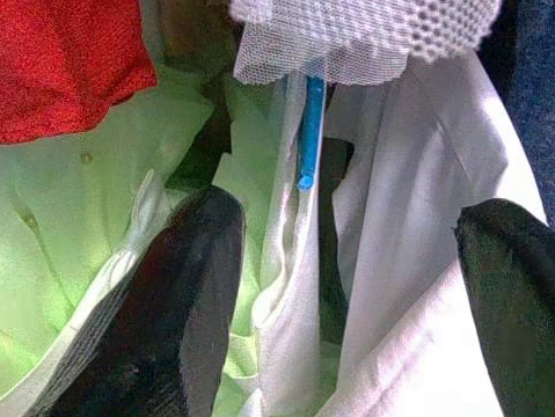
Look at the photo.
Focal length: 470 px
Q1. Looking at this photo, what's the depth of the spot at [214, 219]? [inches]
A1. ~3.5 inches

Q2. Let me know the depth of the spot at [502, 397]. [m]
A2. ~0.082 meters

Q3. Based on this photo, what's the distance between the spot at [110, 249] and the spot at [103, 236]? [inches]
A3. ~0.5 inches

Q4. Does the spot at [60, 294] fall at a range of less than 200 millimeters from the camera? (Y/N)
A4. N

